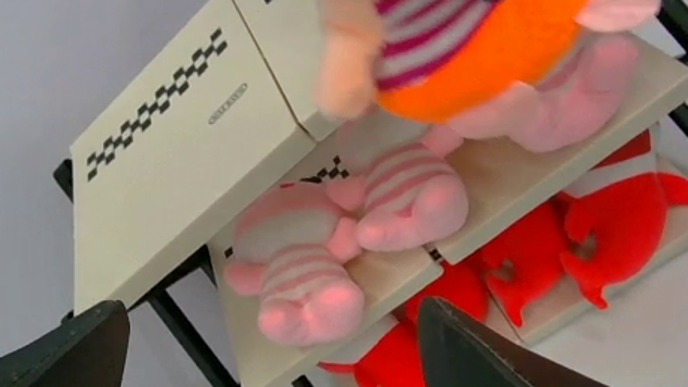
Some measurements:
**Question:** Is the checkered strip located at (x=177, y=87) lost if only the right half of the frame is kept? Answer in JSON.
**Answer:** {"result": "yes"}

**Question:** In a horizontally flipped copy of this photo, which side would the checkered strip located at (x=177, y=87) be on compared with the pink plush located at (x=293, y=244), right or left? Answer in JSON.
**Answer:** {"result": "right"}

